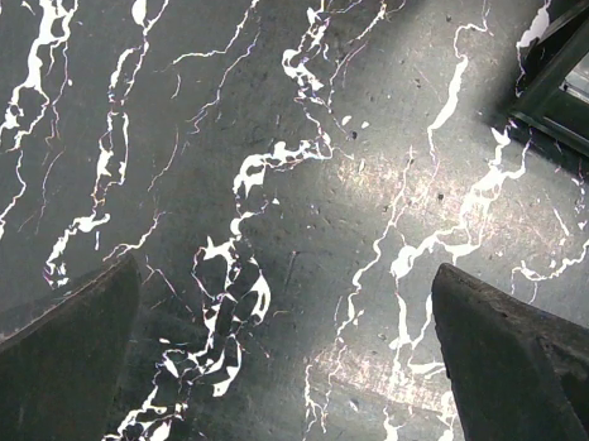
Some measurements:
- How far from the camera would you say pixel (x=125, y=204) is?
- Looks like 0.303 m.
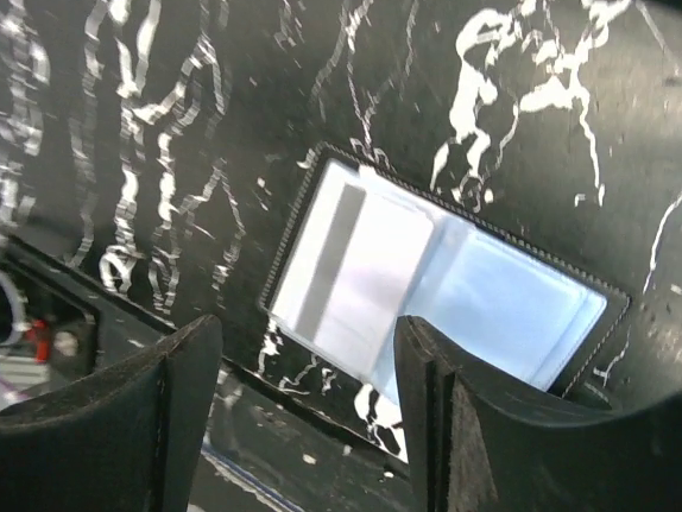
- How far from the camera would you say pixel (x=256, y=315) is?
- Looks like 0.274 m.
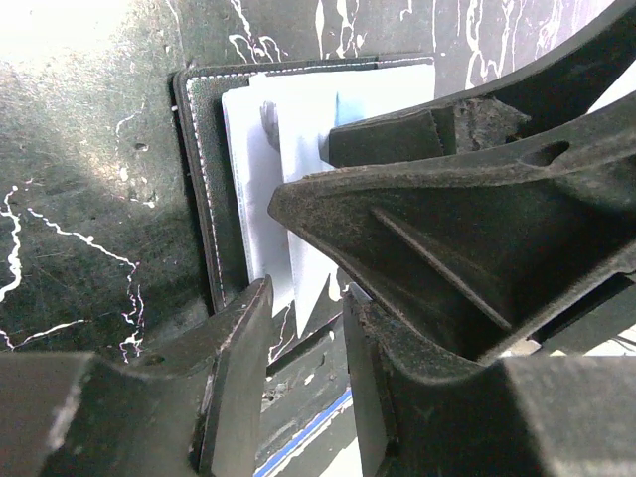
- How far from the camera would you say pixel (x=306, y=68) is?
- Looks like 0.158 m.
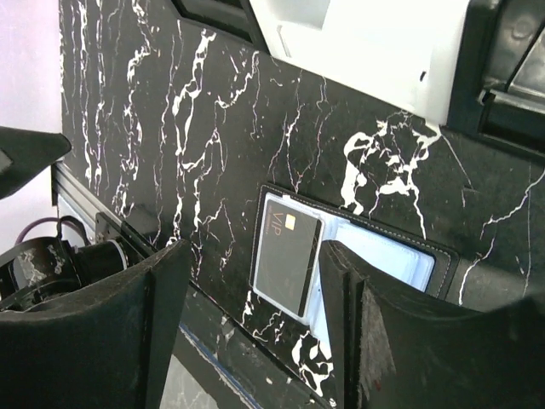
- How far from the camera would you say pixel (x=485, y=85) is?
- Looks like 0.130 m.
